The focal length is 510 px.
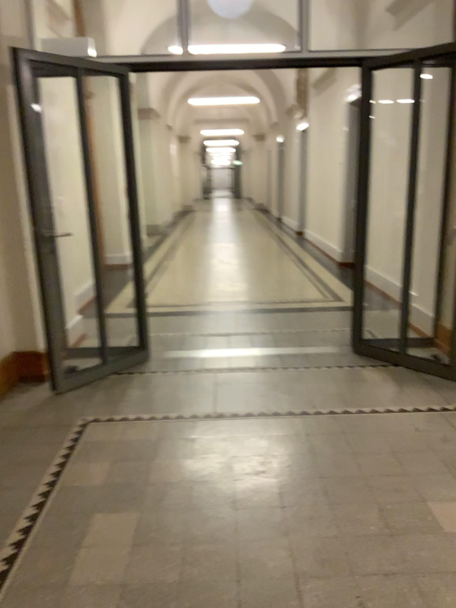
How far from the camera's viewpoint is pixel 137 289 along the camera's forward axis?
382cm

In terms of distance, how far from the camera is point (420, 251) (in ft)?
14.0

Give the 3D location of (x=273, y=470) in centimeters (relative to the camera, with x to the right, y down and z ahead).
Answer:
(22, 82, 241)

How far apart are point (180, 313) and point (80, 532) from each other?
3.03 meters

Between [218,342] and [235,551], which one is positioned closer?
[235,551]

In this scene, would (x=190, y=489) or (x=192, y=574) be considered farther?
(x=190, y=489)

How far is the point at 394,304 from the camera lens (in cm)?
497

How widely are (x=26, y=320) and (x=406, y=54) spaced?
305 cm

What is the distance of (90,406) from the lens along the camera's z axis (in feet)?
10.3

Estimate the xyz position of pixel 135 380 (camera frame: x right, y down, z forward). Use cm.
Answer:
(-63, 57, 350)

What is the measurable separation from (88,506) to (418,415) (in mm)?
1831

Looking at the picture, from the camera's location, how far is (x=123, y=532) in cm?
202

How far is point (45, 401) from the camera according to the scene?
10.5 ft

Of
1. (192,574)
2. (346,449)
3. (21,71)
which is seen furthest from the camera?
(21,71)

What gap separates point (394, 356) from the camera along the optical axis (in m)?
3.72

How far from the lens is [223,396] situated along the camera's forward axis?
3.20 meters

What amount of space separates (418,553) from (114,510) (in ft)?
3.97

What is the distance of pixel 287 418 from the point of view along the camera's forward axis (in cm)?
291

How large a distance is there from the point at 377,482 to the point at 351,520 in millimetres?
310

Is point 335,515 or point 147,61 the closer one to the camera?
point 335,515

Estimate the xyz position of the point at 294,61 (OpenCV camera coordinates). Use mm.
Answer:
(480, -1674, 3617)

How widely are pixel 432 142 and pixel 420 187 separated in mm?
368

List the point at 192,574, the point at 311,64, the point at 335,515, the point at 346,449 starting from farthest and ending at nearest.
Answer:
the point at 311,64
the point at 346,449
the point at 335,515
the point at 192,574
